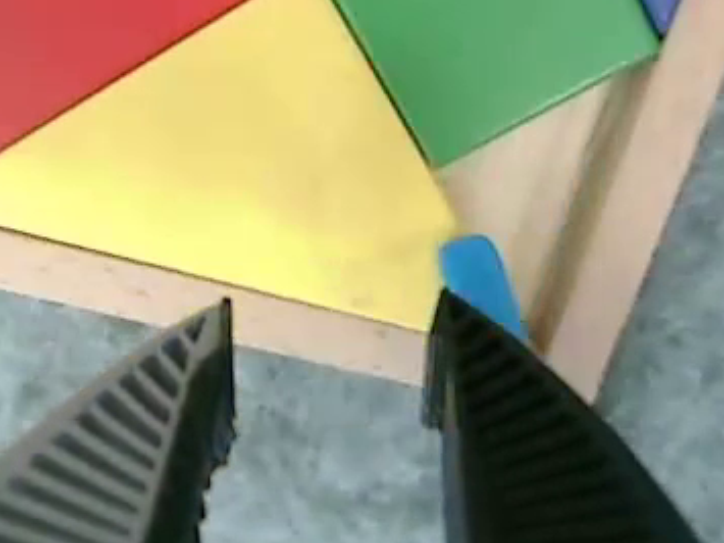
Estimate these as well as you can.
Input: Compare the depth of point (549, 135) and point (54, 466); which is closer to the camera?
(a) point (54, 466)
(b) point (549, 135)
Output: (a) point (54, 466)
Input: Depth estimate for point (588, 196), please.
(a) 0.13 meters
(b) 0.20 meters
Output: (a) 0.13 meters
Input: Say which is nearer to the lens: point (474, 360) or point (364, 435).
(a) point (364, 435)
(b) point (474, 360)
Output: (b) point (474, 360)
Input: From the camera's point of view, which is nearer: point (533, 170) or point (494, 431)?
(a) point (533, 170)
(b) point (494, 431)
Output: (b) point (494, 431)
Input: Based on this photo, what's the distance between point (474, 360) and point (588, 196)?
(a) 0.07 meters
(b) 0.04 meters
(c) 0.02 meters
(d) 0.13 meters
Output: (b) 0.04 meters
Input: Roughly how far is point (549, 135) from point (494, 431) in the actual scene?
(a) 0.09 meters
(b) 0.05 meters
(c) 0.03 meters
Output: (b) 0.05 meters
